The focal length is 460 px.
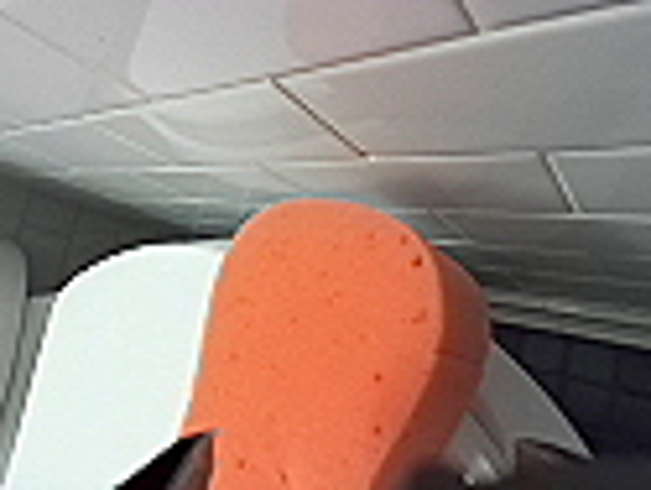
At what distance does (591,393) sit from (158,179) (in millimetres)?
549

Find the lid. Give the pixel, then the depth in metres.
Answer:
(106, 372), 0.345 metres

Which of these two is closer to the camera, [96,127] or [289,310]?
[289,310]

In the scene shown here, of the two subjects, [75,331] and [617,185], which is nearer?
[617,185]

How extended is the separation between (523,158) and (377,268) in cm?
7.9

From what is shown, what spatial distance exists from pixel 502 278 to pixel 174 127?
0.350 m

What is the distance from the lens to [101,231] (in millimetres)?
712

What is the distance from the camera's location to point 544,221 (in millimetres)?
266

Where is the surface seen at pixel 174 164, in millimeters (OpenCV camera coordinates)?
(-111, -60, 327)

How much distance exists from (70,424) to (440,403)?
0.329 metres

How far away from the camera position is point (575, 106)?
0.152m

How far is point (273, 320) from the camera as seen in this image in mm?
190

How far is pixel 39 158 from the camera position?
0.410m

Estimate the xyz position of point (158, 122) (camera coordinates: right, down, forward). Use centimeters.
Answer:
(-9.3, -6.8, 24.6)

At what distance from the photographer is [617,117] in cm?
15.2

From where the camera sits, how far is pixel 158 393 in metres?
0.306

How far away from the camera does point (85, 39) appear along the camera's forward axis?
0.172m
